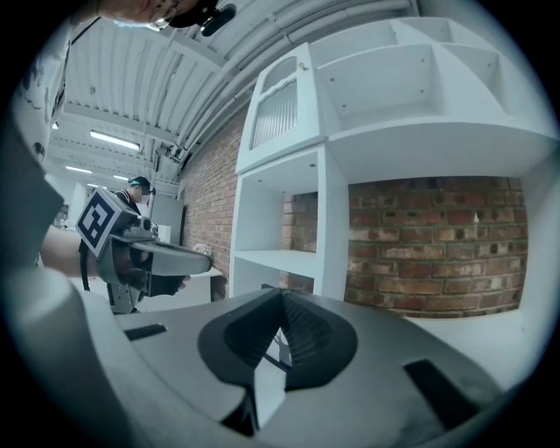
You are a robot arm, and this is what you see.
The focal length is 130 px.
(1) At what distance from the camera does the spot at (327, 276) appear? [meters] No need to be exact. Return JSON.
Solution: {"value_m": 0.23}
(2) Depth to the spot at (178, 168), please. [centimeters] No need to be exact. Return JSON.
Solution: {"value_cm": 291}
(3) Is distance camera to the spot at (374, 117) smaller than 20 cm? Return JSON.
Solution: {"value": false}
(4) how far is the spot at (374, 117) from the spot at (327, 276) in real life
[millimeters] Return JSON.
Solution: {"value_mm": 588}
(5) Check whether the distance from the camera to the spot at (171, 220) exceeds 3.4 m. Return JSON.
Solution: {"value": false}
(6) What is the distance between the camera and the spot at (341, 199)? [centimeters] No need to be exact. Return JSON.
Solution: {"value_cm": 32}
